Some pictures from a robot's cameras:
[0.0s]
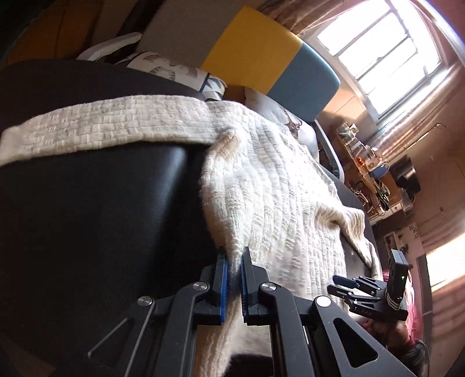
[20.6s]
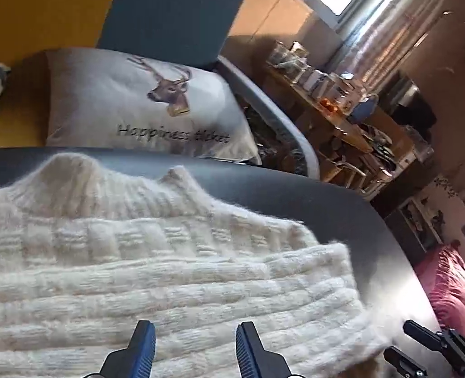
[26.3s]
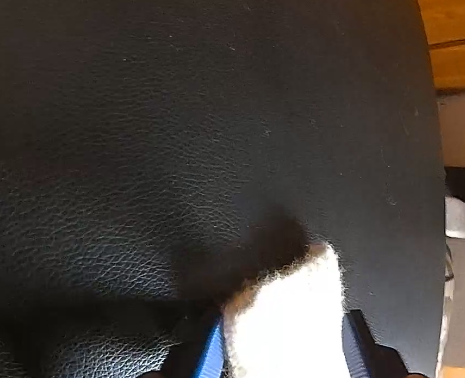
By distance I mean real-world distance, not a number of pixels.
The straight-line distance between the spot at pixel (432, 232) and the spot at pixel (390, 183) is 5.0 in.
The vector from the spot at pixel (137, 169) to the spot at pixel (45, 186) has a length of 1.2 in.
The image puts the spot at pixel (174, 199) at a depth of 4.6 in.
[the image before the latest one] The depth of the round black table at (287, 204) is 14.2 in.
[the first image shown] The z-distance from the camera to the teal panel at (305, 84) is 30.6 in.
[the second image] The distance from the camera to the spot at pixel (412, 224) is 89.2 in.
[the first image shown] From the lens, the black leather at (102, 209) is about 6.1 in away.
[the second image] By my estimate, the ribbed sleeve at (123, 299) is 5.5 in from the camera.
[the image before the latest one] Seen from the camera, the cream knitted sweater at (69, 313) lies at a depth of 4.5 in.
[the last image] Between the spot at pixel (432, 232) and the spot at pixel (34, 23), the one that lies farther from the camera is the spot at pixel (432, 232).
